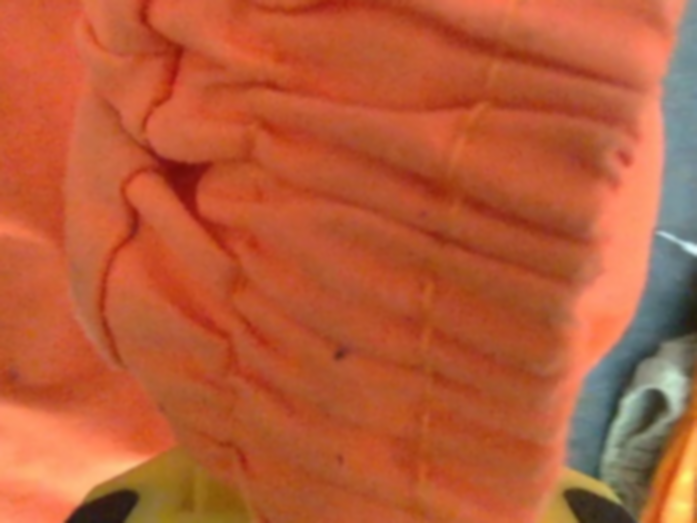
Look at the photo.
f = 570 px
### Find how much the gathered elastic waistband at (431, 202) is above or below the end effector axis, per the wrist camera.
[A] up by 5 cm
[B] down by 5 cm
[A]

